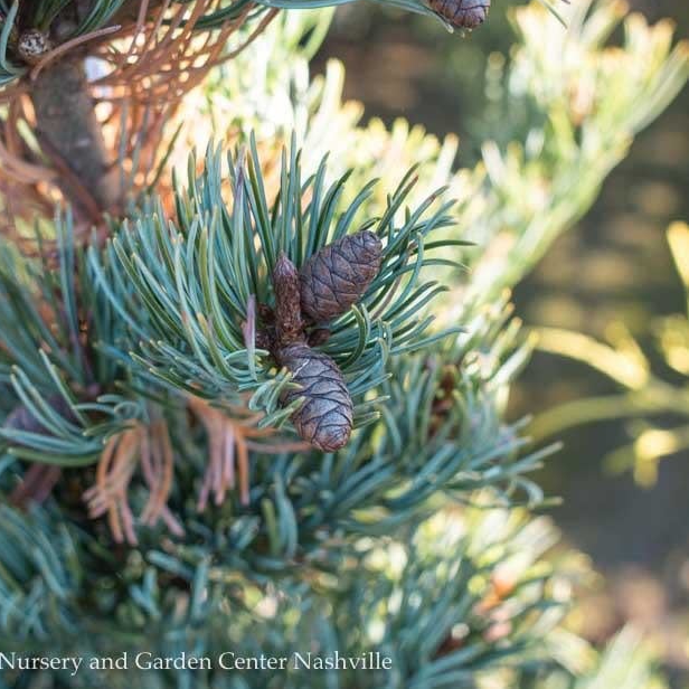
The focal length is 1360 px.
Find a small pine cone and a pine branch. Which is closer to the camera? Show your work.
Small pine cone: pixel (319, 396), depth ≈ 35.6 cm
Pine branch: pixel (74, 135), depth ≈ 44.3 cm
Depths: 35.6 < 44.3
Closer to the camera: small pine cone
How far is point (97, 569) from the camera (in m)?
0.52
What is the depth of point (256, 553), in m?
0.51
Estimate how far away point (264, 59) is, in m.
0.51
